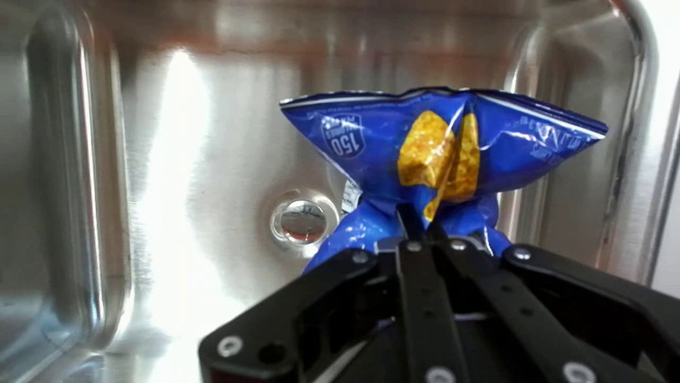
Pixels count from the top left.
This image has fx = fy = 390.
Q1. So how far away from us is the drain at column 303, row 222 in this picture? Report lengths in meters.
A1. 0.354

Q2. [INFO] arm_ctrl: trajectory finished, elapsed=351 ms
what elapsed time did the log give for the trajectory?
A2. 351 ms

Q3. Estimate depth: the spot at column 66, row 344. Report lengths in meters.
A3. 0.331

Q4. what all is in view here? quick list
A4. snack bag, black gripper, metal sink, drain

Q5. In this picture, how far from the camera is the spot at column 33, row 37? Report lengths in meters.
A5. 0.283

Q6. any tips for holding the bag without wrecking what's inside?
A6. Grip it lightly near a sealed edge so the contents don't get crushed.

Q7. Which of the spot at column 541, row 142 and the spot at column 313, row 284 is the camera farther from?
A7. spot at column 541, row 142

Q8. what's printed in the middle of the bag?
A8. Yellow-orange chips are pictured on it.

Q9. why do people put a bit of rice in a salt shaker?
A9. The rice soaks up moisture so the salt doesn't clump.

